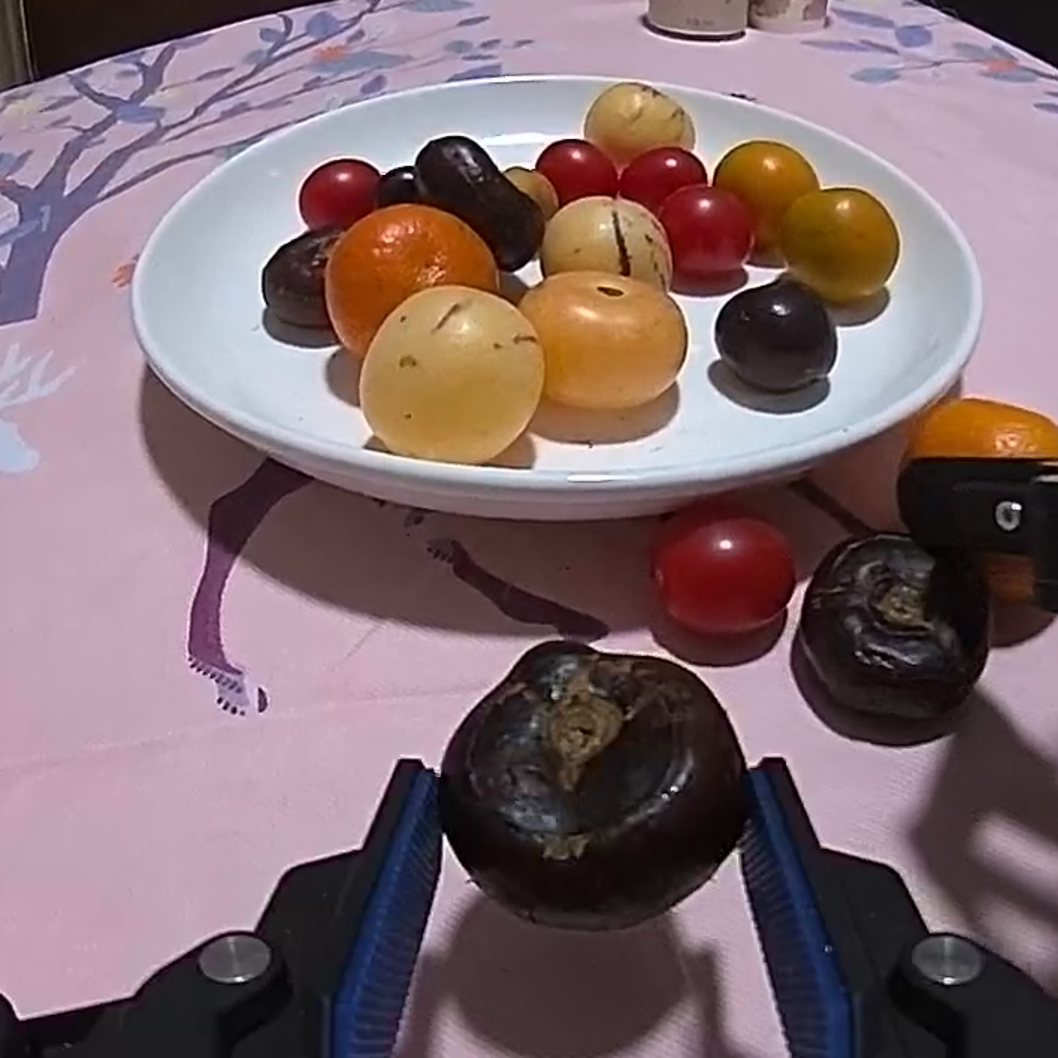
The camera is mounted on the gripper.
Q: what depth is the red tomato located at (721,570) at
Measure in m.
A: 0.187 meters, roughly.
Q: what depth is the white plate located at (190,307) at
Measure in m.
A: 0.250 meters, roughly.
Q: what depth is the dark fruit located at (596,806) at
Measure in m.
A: 0.112 meters, roughly.
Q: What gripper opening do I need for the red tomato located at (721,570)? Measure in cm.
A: Looks like 3.1 centimeters.
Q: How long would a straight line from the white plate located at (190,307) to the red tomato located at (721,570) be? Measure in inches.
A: Around 7.0 inches, point to point.
